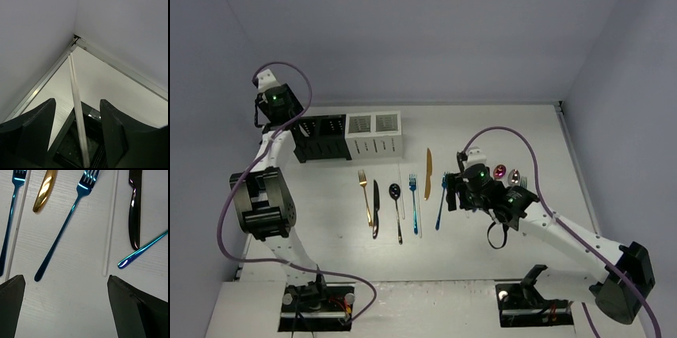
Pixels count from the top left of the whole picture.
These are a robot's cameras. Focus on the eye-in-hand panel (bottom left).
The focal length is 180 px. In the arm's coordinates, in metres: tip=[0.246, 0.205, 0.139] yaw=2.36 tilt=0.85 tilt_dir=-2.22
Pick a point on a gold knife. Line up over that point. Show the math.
Gold knife: at (48, 178)
Spot straight below the gripper: (78, 266)
Error right in the picture ≈ -0.047 m
Error up in the picture ≈ 0.141 m
Picture right, in the arm's axes = (cos(yaw), sin(yaw)) = (cos(2.36), sin(2.36)) = (-0.710, 0.704)
Picture up, in the arm's axes = (-sin(yaw), cos(yaw)) = (-0.704, -0.710)
Move = error right × picture right + error up × picture up = -0.047 × (-0.710, 0.704) + 0.141 × (-0.704, -0.710) = (-0.066, -0.133) m
New position = tip + move = (0.246, 0.205) + (-0.066, -0.133) = (0.180, 0.072) m
Length of the move = √((-0.066)² + (-0.133)²) = 0.148 m
Lined up already (within 0.02 m)? 0.148 ≥ 0.02, so no
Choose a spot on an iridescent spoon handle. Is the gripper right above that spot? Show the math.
Iridescent spoon handle: at (161, 236)
Spot straight below the gripper: (78, 266)
Error right in the picture ≈ 0.125 m
Error up in the picture ≈ 0.045 m
Picture right, in the arm's axes = (cos(yaw), sin(yaw)) = (cos(2.36), sin(2.36)) = (-0.710, 0.704)
Picture up, in the arm's axes = (-sin(yaw), cos(yaw)) = (-0.704, -0.710)
Move = error right × picture right + error up × picture up = 0.125 × (-0.710, 0.704) + 0.045 × (-0.704, -0.710) = (-0.120, 0.056) m
New position = tip + move = (0.246, 0.205) + (-0.120, 0.056) = (0.126, 0.261) m
Length of the move = √((-0.120)² + 0.056²) = 0.132 m
Lined up (within 0.02 m)? 0.132 ≥ 0.02, so no
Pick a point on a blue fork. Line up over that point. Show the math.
Blue fork: at (84, 188)
Spot straight below the gripper: (78, 266)
Error right in the picture ≈ 0.010 m
Error up in the picture ≈ 0.122 m
Picture right, in the arm's axes = (cos(yaw), sin(yaw)) = (cos(2.36), sin(2.36)) = (-0.710, 0.704)
Picture up, in the arm's axes = (-sin(yaw), cos(yaw)) = (-0.704, -0.710)
Move = error right × picture right + error up × picture up = 0.010 × (-0.710, 0.704) + 0.122 × (-0.704, -0.710) = (-0.093, -0.080) m
New position = tip + move = (0.246, 0.205) + (-0.093, -0.080) = (0.153, 0.125) m
Length of the move = √((-0.093)² + (-0.080)²) = 0.123 m
Lined up already (within 0.02 m)? 0.123 ≥ 0.02, so no
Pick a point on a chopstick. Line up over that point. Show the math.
Chopstick: at (112, 214)
Spot straight below the gripper: (78, 266)
Error right in the picture ≈ 0.053 m
Error up in the picture ≈ 0.080 m
Picture right, in the arm's axes = (cos(yaw), sin(yaw)) = (cos(2.36), sin(2.36)) = (-0.710, 0.704)
Picture up, in the arm's axes = (-sin(yaw), cos(yaw)) = (-0.704, -0.710)
Move = error right × picture right + error up × picture up = 0.053 × (-0.710, 0.704) + 0.080 × (-0.704, -0.710) = (-0.094, -0.019) m
New position = tip + move = (0.246, 0.205) + (-0.094, -0.019) = (0.152, 0.186) m
Length of the move = √((-0.094)² + (-0.019)²) = 0.096 m
Lined up already (within 0.02 m)? 0.096 ≥ 0.02, so no
